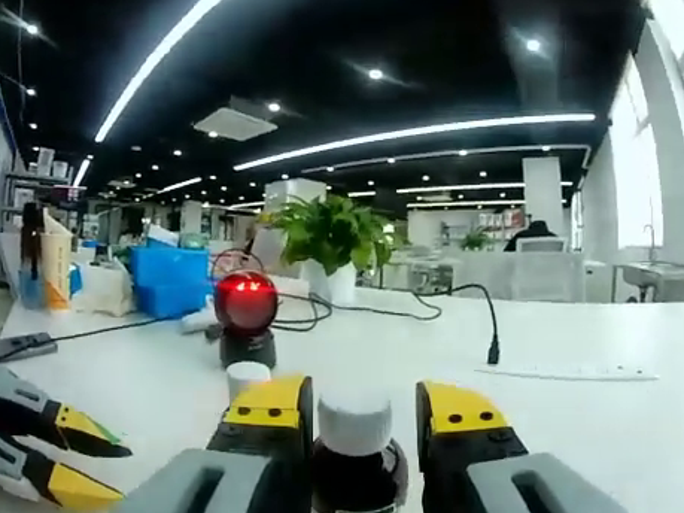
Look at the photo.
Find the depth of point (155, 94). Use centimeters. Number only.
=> 314
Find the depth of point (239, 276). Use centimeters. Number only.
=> 41
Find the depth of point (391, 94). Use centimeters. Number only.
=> 328
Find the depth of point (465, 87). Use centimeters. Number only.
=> 294
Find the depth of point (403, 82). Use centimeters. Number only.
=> 302
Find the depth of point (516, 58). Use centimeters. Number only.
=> 229
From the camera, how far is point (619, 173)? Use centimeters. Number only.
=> 256
